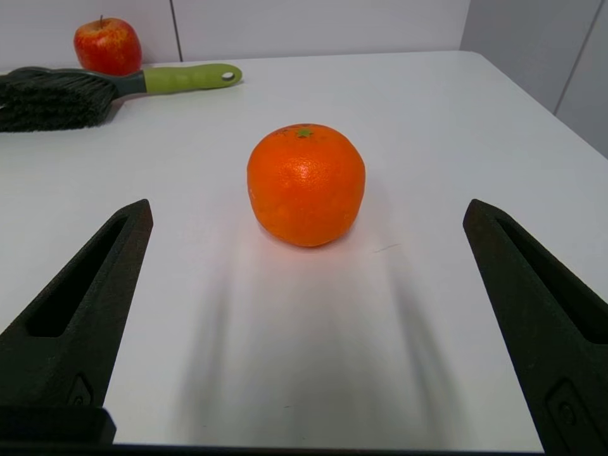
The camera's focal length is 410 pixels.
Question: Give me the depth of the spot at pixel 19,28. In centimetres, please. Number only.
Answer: 54.1

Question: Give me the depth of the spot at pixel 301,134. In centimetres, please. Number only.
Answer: 22.4

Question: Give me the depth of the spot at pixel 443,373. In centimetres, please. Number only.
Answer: 18.2

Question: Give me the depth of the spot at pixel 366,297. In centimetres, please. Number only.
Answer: 21.9

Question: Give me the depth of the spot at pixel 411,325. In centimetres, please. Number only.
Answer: 20.3

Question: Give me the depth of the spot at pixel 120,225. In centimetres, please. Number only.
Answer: 11.0

